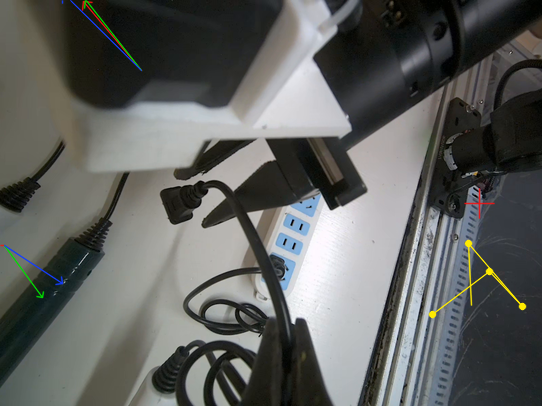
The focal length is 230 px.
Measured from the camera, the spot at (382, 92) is 101 mm away.
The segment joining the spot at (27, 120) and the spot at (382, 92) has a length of 340 mm.
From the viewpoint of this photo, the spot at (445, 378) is 334 mm away.
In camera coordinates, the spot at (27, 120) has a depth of 252 mm.
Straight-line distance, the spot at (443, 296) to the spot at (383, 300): 114 mm.
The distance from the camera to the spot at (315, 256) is 310 mm.
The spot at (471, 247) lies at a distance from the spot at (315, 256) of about 296 mm.
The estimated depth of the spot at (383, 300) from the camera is 329 mm.
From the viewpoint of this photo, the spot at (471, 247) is 373 mm away.
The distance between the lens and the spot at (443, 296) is 350 mm.
